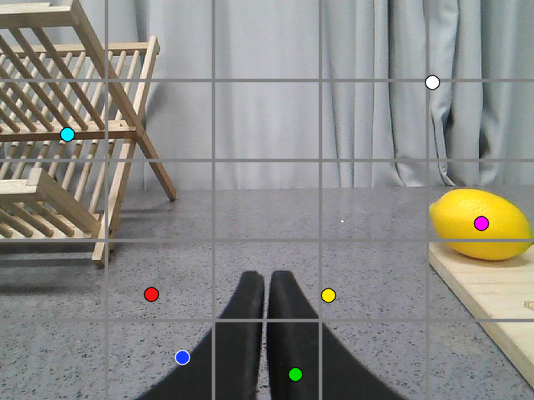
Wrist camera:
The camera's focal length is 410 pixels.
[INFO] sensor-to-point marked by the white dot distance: 70.8 centimeters
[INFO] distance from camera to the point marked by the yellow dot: 37.7 centimeters
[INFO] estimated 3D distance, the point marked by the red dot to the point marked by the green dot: 35.3 centimeters
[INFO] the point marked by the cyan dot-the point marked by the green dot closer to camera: The point marked by the green dot
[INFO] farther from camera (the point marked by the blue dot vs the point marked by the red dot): The point marked by the red dot
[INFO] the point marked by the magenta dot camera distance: 36.9 centimeters
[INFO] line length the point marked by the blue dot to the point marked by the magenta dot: 27.7 centimeters
